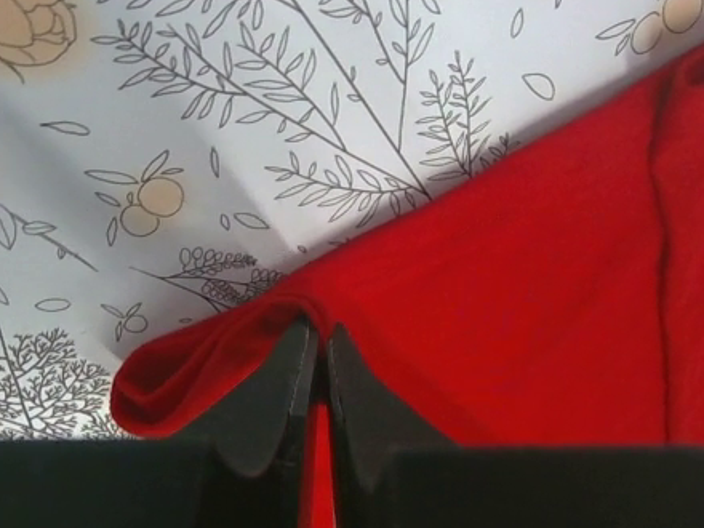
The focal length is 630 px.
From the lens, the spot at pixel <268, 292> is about 160 millimetres away.
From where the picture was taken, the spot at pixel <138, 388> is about 158 millimetres away.
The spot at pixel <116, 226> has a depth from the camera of 136 millimetres.
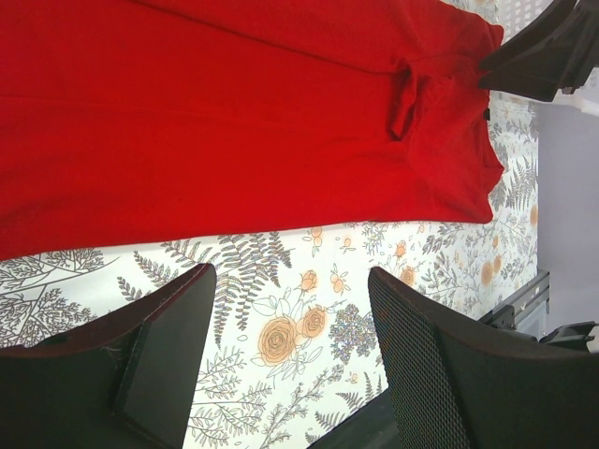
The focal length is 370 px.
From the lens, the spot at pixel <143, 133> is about 221 millimetres away.
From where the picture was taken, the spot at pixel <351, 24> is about 326 millimetres away.
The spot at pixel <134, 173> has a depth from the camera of 217 millimetres.
